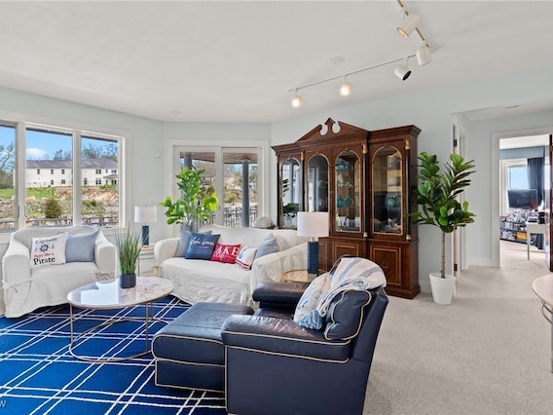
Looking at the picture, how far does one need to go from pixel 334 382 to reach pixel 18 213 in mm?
4535

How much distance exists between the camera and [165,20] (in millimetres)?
2456

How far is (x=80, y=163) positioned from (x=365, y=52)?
168 inches

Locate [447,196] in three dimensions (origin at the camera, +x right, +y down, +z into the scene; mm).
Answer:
(1985, -130, 3824)

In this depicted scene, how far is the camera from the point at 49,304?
341 cm

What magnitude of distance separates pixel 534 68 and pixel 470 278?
297 cm

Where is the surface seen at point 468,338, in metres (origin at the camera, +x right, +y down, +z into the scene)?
(1.69, 1.16, 2.90)

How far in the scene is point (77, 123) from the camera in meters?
4.59

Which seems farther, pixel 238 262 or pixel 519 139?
pixel 519 139

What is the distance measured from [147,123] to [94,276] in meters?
2.88

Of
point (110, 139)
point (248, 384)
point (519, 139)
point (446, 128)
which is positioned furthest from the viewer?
point (519, 139)

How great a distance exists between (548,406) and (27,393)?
318 cm

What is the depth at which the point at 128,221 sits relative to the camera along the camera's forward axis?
5.15 metres

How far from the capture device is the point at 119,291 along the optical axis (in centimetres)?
271

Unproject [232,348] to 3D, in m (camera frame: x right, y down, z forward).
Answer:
(-0.24, 0.76, 1.73)

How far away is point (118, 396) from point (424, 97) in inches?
181

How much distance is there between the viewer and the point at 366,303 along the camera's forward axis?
1599mm

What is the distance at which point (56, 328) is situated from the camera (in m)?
2.97

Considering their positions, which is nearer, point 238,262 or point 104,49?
point 104,49

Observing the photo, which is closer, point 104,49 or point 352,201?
point 104,49

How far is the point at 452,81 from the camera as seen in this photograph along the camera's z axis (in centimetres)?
397

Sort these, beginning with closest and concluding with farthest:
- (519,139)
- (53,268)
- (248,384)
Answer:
(248,384) < (53,268) < (519,139)

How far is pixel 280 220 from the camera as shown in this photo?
5.46 metres
